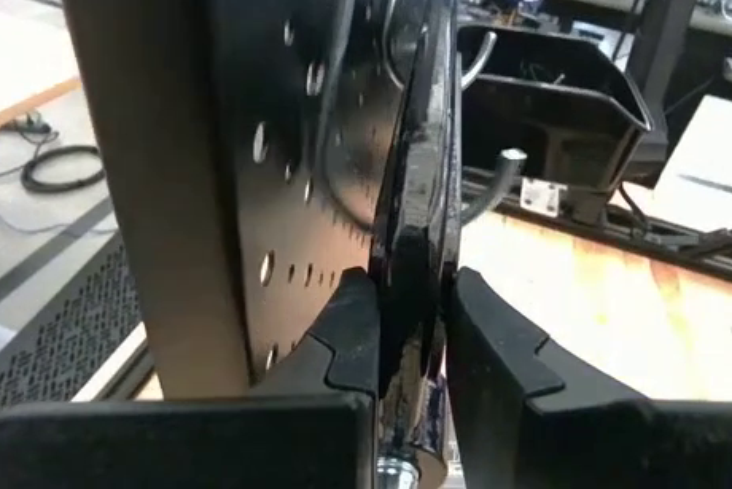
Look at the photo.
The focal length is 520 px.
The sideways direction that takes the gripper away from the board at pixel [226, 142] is right.
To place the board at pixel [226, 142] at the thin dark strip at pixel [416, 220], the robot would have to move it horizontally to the right in the image.
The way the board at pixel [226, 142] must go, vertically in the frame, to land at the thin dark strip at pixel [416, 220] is down.
